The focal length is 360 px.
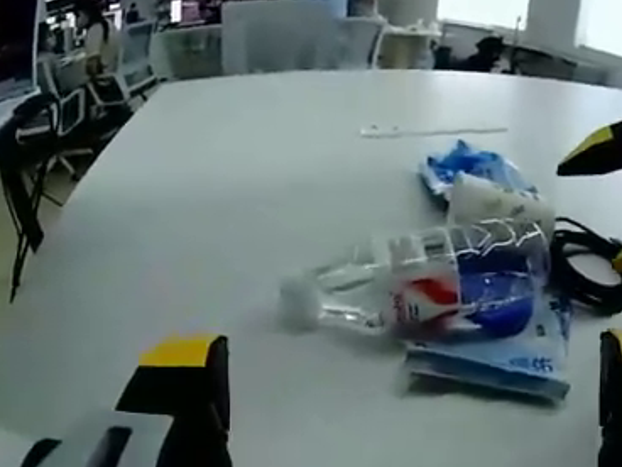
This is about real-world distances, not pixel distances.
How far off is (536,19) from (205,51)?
2.685 metres

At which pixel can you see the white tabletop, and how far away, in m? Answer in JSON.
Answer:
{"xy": [250, 178], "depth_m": 0.430}

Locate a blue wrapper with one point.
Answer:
[467,164]

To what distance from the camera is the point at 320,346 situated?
0.752ft

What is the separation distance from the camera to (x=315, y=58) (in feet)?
4.016

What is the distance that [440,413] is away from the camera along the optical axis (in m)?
0.178

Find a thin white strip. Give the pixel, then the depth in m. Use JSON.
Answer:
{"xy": [428, 129], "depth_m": 0.563}

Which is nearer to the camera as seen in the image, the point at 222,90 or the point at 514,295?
the point at 514,295

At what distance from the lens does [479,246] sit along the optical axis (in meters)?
0.198

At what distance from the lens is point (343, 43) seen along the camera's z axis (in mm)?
1714

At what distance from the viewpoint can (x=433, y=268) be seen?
0.200m

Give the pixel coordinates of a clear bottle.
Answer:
[411, 288]

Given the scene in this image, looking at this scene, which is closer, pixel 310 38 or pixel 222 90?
pixel 222 90

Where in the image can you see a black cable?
(589, 263)

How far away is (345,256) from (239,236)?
103mm

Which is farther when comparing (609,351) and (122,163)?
(122,163)

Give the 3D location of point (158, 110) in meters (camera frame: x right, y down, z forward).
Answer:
(-0.353, -0.251, 0.711)

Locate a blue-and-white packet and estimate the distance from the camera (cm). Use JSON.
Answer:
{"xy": [504, 364], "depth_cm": 18.7}

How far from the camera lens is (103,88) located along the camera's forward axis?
7.227 ft

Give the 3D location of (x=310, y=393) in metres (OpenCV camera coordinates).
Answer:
(-0.005, 0.095, 0.200)

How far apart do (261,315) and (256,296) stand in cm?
2.0

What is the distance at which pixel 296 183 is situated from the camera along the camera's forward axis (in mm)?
414

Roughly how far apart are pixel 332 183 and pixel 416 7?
4.864 metres
